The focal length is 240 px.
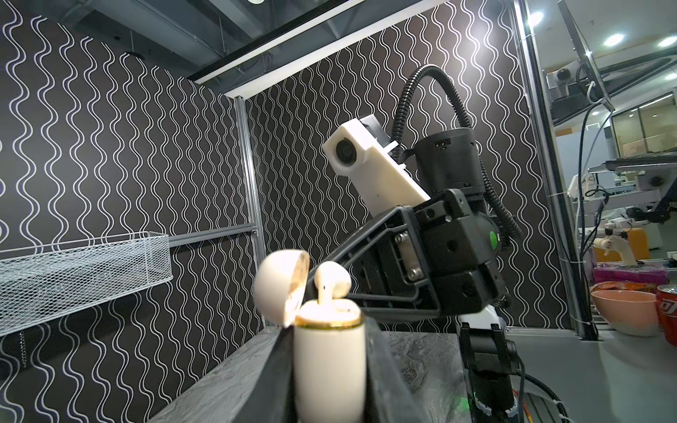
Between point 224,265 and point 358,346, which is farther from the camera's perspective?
point 224,265

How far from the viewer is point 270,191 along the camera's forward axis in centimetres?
104.6

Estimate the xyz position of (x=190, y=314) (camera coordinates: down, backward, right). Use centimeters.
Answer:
(34.6, -75.0, -45.1)

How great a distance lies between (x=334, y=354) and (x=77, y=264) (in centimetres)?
63.2

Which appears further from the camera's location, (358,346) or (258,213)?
(258,213)

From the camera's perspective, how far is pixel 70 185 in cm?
55.3

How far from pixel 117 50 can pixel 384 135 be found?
35.90 inches

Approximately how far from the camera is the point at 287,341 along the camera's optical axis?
2.82 inches

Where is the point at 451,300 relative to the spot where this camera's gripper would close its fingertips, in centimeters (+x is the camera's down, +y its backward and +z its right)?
(0.5, -4.2, 6.9)

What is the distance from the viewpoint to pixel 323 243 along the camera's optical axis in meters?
0.929

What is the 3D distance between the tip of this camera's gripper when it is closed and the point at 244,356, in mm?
866

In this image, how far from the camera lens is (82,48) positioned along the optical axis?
2.033 feet

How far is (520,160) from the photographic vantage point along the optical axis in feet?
2.190

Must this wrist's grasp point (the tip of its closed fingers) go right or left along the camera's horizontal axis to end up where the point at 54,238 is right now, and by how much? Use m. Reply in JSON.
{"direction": "left", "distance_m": 0.604}

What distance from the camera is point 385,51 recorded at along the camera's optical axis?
0.804 meters

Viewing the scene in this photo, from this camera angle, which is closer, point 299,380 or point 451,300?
point 299,380

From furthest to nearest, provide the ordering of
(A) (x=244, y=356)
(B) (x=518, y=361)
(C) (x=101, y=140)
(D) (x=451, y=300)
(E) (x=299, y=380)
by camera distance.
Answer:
1. (A) (x=244, y=356)
2. (C) (x=101, y=140)
3. (B) (x=518, y=361)
4. (D) (x=451, y=300)
5. (E) (x=299, y=380)

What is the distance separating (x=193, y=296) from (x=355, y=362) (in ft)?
2.882

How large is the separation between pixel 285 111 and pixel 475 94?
68.6 cm

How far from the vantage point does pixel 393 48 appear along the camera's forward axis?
79.4 cm

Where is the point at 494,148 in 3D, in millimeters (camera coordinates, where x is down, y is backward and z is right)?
(-136, -691, 475)

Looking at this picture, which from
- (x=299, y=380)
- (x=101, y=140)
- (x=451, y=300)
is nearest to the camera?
(x=299, y=380)

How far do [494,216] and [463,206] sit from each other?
11.5 centimetres

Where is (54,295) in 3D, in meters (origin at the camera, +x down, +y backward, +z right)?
(0.157, -0.404, -0.476)

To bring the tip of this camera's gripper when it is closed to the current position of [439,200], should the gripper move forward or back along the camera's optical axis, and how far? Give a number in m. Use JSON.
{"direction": "forward", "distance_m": 0.062}

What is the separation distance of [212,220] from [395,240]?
2.899ft

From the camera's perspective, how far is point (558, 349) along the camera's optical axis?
567 mm
